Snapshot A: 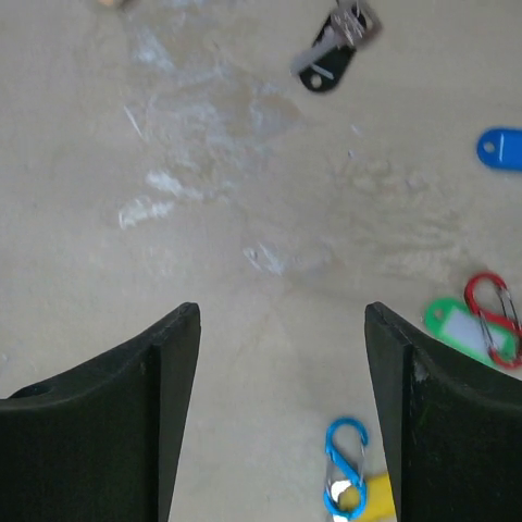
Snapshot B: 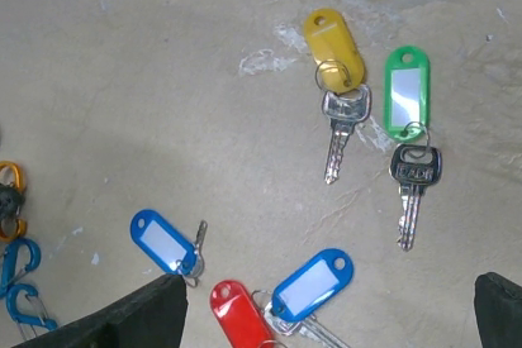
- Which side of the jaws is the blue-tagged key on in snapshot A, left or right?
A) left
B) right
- B
